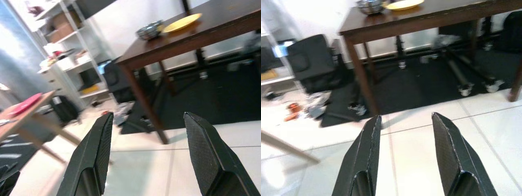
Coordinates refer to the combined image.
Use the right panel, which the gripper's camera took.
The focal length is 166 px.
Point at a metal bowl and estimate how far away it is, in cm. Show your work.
Position in the image: (370, 6)
Opposite edges: (357, 7), (383, 7)
Span in the image = 383 - 357 = 26 px
Actual span ≈ 12.6 cm
Distance = focal length * actual span / span in the image = 166 * 12.6 / 26 = 80.4 cm
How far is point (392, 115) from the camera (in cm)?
112.0
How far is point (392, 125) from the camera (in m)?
1.050
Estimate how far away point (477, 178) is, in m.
0.066
